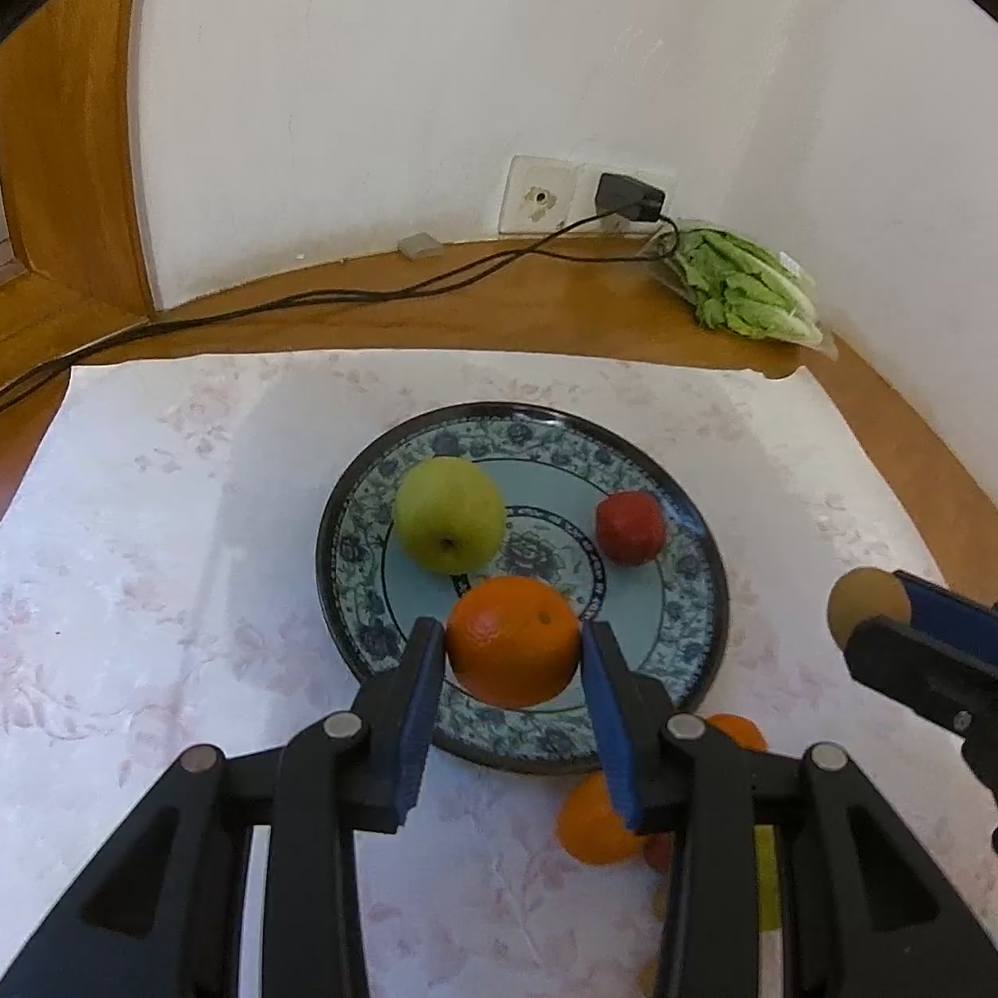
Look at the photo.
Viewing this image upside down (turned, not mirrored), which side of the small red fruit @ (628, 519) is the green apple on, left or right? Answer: right
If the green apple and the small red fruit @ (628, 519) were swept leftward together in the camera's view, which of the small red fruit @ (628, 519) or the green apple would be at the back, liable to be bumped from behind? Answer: the small red fruit
